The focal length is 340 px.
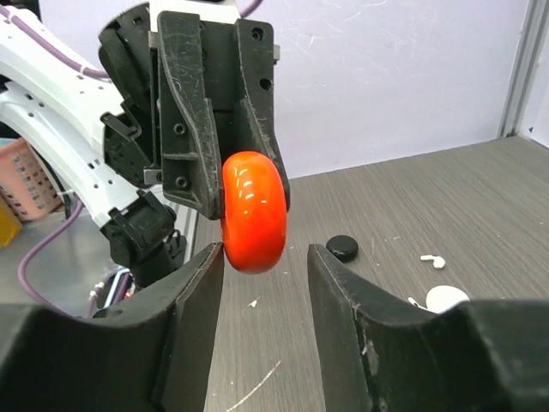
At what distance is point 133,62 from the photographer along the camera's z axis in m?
0.253

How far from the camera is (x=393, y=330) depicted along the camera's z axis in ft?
0.155

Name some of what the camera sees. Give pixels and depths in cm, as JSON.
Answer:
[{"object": "black disc", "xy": [342, 247], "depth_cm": 50.5}, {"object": "white earbud", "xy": [433, 260], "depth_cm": 47.8}, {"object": "white disc", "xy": [446, 299], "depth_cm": 40.6}, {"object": "case", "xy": [255, 210], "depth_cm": 11.8}]

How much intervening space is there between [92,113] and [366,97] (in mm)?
556

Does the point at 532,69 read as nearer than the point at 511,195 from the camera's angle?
No

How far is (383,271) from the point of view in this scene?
1.570 ft

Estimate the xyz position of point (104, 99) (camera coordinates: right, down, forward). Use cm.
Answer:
(-16.0, -10.7, 32.3)

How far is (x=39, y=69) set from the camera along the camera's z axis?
0.330 metres

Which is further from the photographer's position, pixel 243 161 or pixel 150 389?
pixel 243 161

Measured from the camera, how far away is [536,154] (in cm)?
64.9

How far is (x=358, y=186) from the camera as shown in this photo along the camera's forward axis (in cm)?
66.2

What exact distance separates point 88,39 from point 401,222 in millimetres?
637

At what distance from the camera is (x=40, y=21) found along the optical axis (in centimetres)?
35.8

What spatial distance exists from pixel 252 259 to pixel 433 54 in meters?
0.720

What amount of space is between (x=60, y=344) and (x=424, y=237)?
0.546m

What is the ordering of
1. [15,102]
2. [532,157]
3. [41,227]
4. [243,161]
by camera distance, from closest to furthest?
1. [243,161]
2. [15,102]
3. [532,157]
4. [41,227]

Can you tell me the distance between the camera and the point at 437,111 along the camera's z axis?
73.6 centimetres

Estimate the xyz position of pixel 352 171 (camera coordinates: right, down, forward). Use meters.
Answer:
(0.176, -0.082, 0.715)
